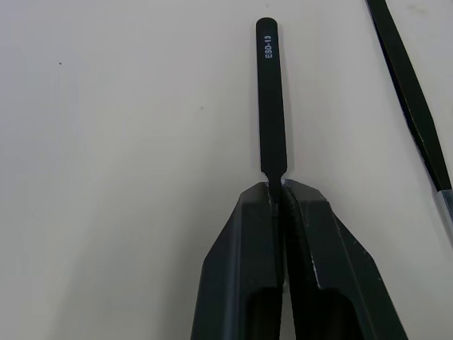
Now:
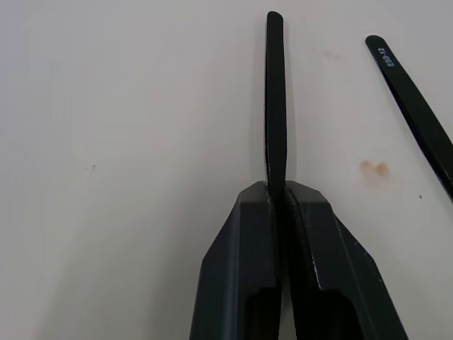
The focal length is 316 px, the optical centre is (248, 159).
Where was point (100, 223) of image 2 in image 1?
[226, 154]
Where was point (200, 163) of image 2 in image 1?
[310, 105]
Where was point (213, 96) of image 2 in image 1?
[313, 45]
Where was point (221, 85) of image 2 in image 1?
[319, 35]
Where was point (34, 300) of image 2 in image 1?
[181, 215]
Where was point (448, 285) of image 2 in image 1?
out of view
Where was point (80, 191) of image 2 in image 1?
[204, 127]
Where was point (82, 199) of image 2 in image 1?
[206, 134]
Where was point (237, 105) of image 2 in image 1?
[337, 54]
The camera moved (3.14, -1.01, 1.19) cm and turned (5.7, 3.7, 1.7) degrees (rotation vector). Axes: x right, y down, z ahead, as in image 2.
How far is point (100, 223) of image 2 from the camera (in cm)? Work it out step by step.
Match in image 1: (226, 154)
Lens distortion: small
Without the rotation = (226, 154) rotated by (-5.7, -3.7, -1.7) degrees = (206, 187)
Shift in x = 206 − 100 = 106 px
Pixels from centre = 206 − 248 = -42 px
Depth = (focal length × move right − pixels from centre × move ahead) / shift = (316 × 3.14 − (-42) × 1.19) / 106 = (992.24 − (-49.98)) / 106 = 1042.22 / 106 = 9.8 cm
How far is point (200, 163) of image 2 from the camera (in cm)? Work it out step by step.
Match in image 1: (310, 105)
Lens distortion: small
Without the rotation = (310, 105) rotated by (-5.7, -3.7, -1.7) degrees = (287, 136)
Shift in x = 287 − 200 = 87 px
Pixels from centre = 287 − 248 = 39 px
Depth = (focal length × move right − pixels from centre × move ahead) / shift = (316 × 3.14 − 39 × 1.19) / 87 = (992.24 − 46.41) / 87 = 945.83 / 87 = 10.9 cm
